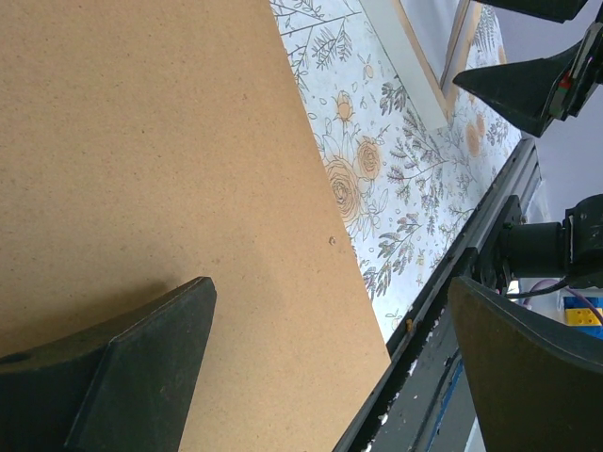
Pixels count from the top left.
Prompt: Give the range difference of the surface at <166, 253> relative to the surface at <2, 185>. Give it in cm. Leave out the unit.
Response: 3.4

Prompt: Is the surface at <394, 334> more in the foreground than the surface at <159, 368>?
Response: no

Prompt: Which sits in front relative to the camera, the surface at <238, 288> or the surface at <447, 78>?
Response: surface at <238, 288>

Prompt: does the surface at <586, 173> exceed 98 centimeters in distance from the camera
Response: no

Prompt: Work out how far the surface at <238, 288> is from the surface at <166, 253>. Give it in cm. Leave out the unit.
Response: 3.7

Prompt: The surface at <586, 173> from the surface at <394, 334>, distance? Give it in cm. Leave out the unit.
Response: 58.7

